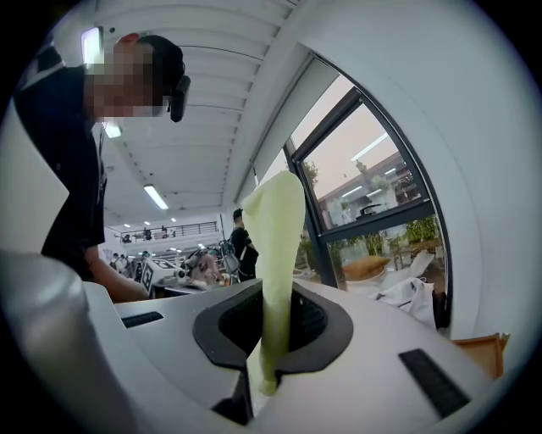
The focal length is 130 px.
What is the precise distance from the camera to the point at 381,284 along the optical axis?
791 millimetres

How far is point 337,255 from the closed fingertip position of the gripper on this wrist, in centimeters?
121.5

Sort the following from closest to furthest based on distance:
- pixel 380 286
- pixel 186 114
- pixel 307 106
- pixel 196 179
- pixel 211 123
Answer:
pixel 380 286
pixel 307 106
pixel 186 114
pixel 211 123
pixel 196 179

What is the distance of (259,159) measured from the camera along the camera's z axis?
1.875 m

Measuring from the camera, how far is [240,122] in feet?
5.283

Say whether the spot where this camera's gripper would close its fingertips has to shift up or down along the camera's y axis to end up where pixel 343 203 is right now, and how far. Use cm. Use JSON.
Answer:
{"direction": "up", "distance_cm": 15.4}

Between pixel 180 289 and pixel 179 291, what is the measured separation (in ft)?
0.043

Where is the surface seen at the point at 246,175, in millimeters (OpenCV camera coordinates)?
(-594, -829, 2452)

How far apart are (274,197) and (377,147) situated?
2.955 feet

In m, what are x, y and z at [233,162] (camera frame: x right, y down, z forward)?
(-0.831, -1.062, 2.327)

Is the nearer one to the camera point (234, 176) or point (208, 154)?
point (208, 154)

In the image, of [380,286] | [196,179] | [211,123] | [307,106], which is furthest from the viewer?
[196,179]

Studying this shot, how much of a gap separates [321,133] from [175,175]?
2849 mm

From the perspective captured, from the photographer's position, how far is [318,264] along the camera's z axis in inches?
42.54

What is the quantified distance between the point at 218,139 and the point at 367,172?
2148 mm

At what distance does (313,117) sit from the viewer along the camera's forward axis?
37.56 inches

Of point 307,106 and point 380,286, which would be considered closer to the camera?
point 380,286

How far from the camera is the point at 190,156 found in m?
1.951

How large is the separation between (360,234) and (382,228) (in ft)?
0.524

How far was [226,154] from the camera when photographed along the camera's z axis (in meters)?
2.211

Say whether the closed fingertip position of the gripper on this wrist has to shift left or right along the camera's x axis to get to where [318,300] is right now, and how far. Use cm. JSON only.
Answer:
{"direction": "right", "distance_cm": 3.5}

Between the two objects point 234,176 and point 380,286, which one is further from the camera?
point 234,176

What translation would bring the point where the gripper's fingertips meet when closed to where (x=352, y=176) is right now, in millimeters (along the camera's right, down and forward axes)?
(544, -331, 687)

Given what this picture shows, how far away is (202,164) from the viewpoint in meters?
2.239

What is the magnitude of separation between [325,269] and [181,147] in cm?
265.0

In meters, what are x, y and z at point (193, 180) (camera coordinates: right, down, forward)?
(-1.909, -0.825, 2.617)

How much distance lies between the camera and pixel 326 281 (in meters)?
1.006
